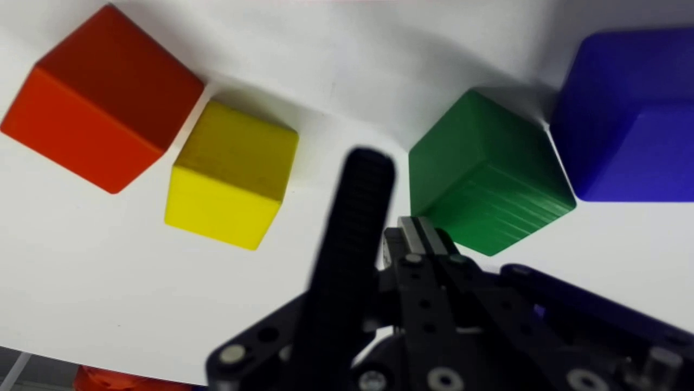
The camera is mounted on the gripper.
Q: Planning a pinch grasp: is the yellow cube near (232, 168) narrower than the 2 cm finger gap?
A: Nope.
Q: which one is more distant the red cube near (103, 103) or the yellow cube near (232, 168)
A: The yellow cube.
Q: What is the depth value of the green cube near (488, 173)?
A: 14.3 cm.
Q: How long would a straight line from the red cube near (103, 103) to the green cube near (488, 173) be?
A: 15.0 cm.
